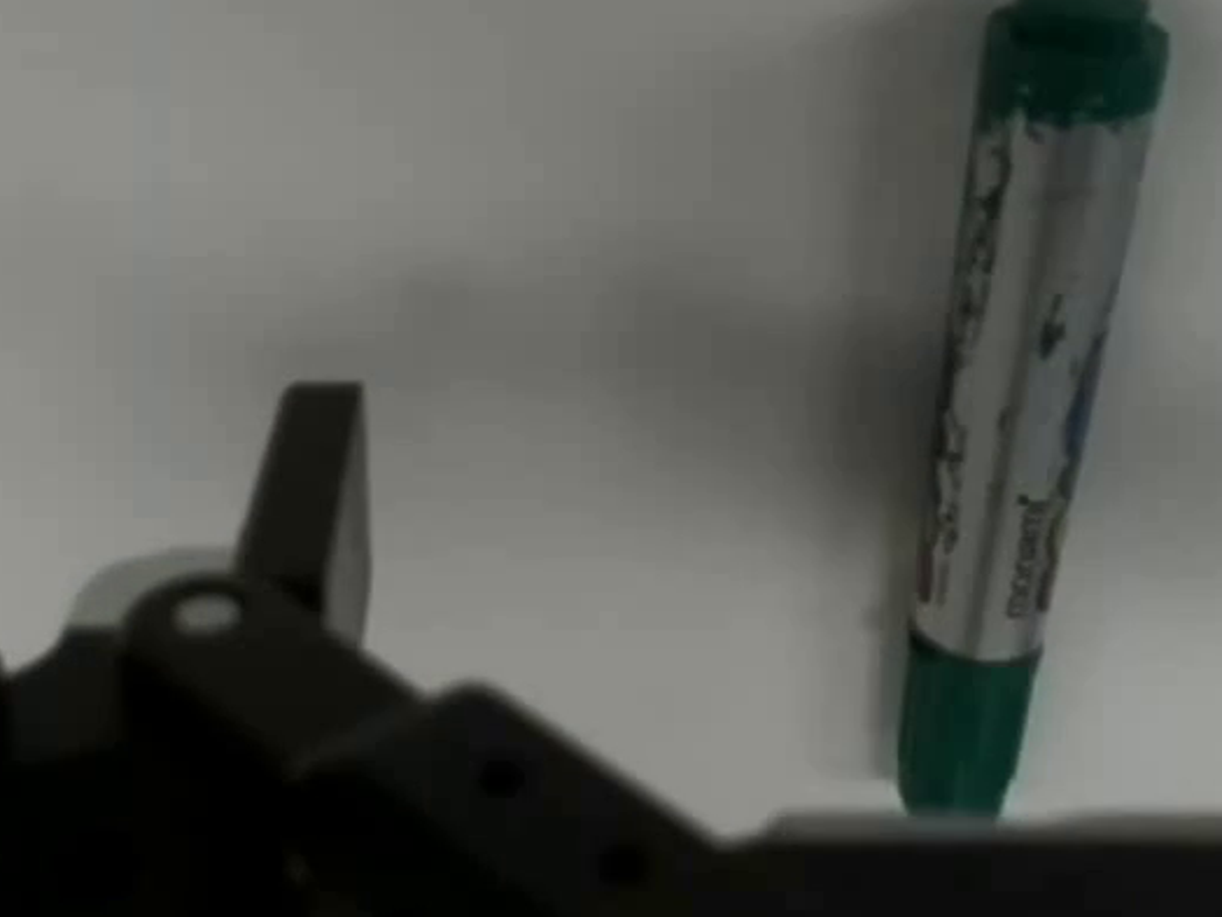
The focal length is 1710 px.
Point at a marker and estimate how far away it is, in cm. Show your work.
Position in the image: (1027, 381)
Edge pixels: (943, 385), (1092, 408)
Apparent size = √((1092 − 943)² + (408 − 385)²) = 151 px
Real size ≈ 1.8 cm
Depth = focal length × real size / apparent size = 1710 × 1.8 / 151 = 20.4 cm
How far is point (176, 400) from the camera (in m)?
0.226
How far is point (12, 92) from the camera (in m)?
0.207
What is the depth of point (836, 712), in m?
0.248
